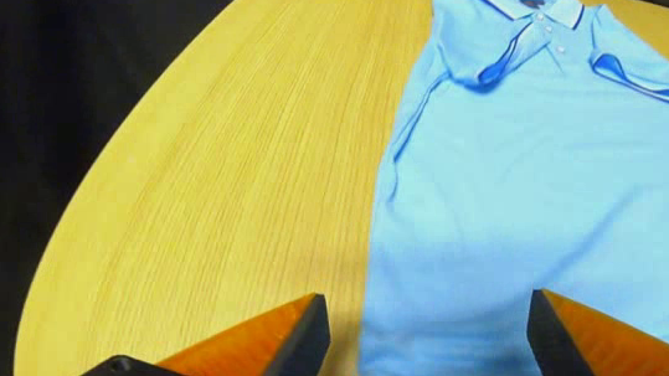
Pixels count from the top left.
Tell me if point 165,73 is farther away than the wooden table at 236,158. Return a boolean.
true

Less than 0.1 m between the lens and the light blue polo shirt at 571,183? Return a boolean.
false

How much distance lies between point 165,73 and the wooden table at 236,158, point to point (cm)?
Somewhere around 15.3 cm.

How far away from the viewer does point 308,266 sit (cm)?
Looks like 22.0 cm.

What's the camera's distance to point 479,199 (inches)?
Depth: 9.4 in.

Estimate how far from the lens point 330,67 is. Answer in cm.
About 33.7 cm.

